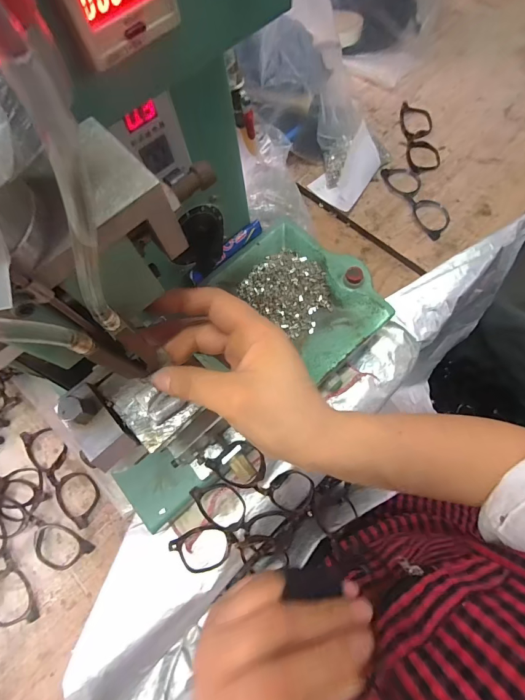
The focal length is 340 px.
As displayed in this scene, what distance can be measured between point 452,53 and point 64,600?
1252mm

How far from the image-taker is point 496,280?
2.088 feet

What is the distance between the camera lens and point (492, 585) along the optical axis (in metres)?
0.233

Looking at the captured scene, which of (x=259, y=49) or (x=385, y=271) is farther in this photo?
(x=385, y=271)

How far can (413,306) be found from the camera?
1.616 ft

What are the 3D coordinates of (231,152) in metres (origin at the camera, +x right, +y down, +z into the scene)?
(-0.031, -0.195, 0.341)

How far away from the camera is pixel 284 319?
0.433 metres

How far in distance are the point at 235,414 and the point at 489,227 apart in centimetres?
62.8

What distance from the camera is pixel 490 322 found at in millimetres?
1325

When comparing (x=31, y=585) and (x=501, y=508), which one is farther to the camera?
(x=31, y=585)

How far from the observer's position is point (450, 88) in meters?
0.728

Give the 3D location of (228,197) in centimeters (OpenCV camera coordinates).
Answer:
(-3.9, -17.5, 39.7)

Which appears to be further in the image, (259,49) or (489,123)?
(489,123)

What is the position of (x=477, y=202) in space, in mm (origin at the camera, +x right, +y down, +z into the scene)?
(386, -265, 616)

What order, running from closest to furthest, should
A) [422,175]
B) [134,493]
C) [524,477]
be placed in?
[524,477]
[134,493]
[422,175]

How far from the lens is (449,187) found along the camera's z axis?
0.619m

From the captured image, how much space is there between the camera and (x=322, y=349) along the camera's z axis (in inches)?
16.42

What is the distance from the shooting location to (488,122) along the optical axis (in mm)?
707

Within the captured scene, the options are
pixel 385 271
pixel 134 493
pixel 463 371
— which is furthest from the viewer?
pixel 463 371

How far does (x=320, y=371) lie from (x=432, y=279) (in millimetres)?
243

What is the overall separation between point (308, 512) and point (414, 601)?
0.170 m

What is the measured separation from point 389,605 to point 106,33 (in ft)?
1.250

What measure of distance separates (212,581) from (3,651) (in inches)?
10.57
